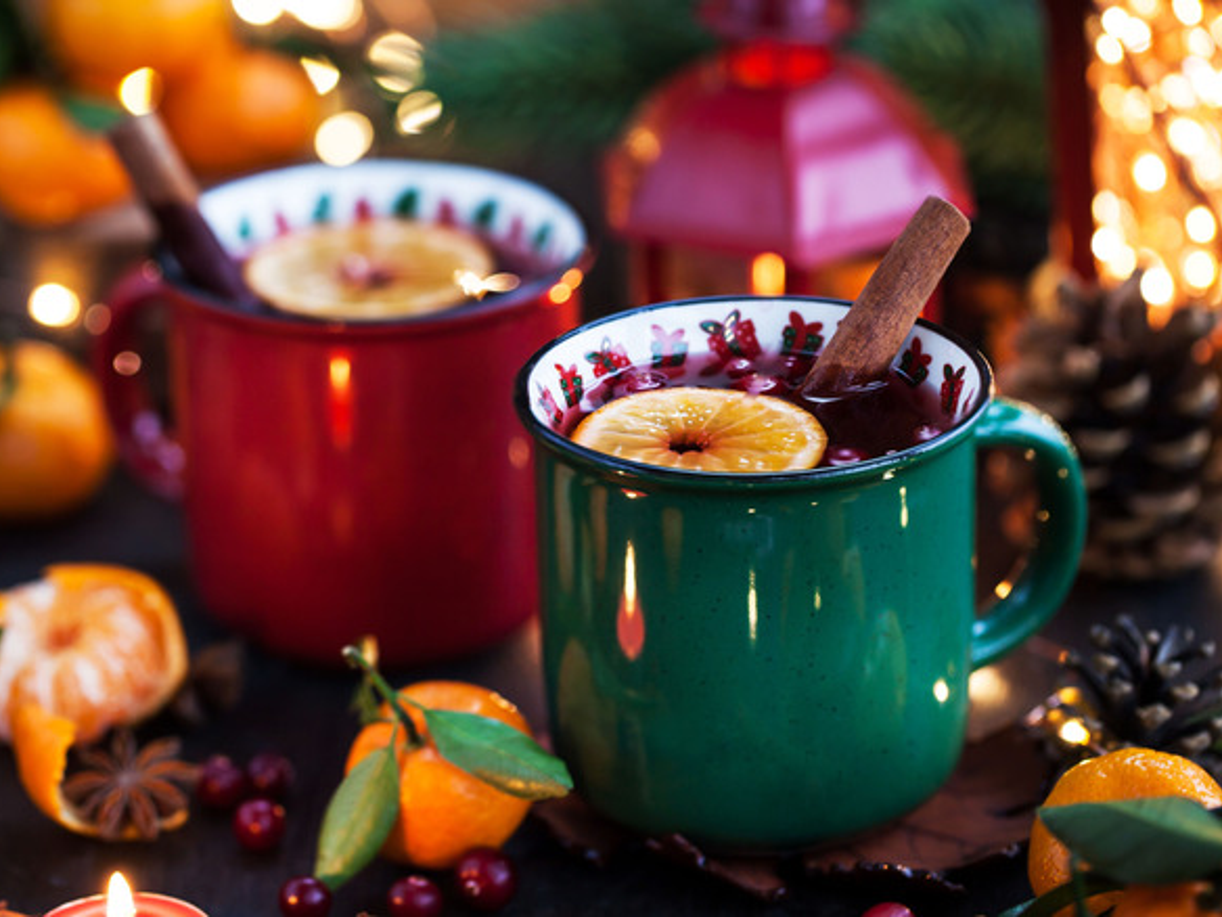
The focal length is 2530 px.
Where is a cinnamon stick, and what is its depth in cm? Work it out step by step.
Location: (888, 304)
Edge pixels: (821, 400), (953, 206)
Apparent size = √((953 - 821)² + (400 - 206)²) = 235 px
True size ≈ 4.1 cm
Depth = focal length × true size / apparent size = 2530 × 4.1 / 235 = 44.1 cm
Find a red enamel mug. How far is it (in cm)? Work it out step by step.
Location: (350, 423)
Edge pixels: (317, 658), (388, 160)
Apparent size = √((388 - 317)² + (658 - 160)²) = 503 px
True size ≈ 10.2 cm
Depth = focal length × true size / apparent size = 2530 × 10.2 / 503 = 51.3 cm
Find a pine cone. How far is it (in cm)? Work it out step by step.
Location: (1147, 426)
Edge pixels: (1070, 281), (1214, 553)
Apparent size = √((1214 - 1070)² + (553 - 281)²) = 308 px
True size ≈ 6.5 cm
Depth = focal length × true size / apparent size = 2530 × 6.5 / 308 = 53.4 cm
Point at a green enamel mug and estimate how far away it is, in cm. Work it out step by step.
Location: (777, 587)
Edge pixels: (559, 750), (1028, 407)
Apparent size = √((1028 - 559)² + (750 - 407)²) = 581 px
True size ≈ 10.1 cm
Depth = focal length × true size / apparent size = 2530 × 10.1 / 581 = 44.0 cm
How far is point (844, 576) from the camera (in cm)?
42.6
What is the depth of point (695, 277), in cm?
57.2
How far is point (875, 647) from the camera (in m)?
0.434
